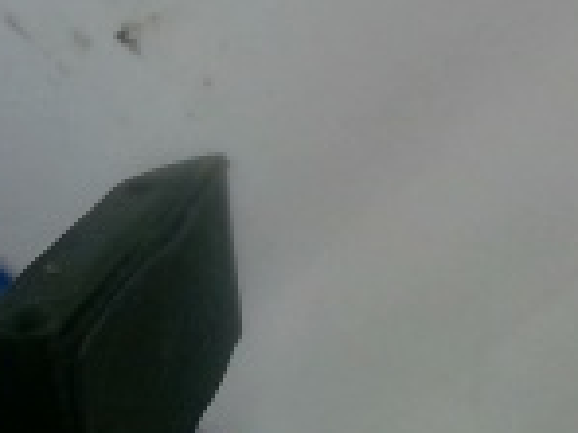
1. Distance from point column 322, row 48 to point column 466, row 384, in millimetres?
About 107 mm, straight-line.
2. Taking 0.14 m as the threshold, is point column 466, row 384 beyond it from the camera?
Yes
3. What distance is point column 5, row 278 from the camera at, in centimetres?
Its depth is about 27.3 cm.
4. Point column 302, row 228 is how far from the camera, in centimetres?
24.9 cm from the camera.
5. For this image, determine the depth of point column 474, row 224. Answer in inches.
Maybe 9.3 in.
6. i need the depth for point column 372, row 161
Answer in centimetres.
Approximately 23.8 cm.
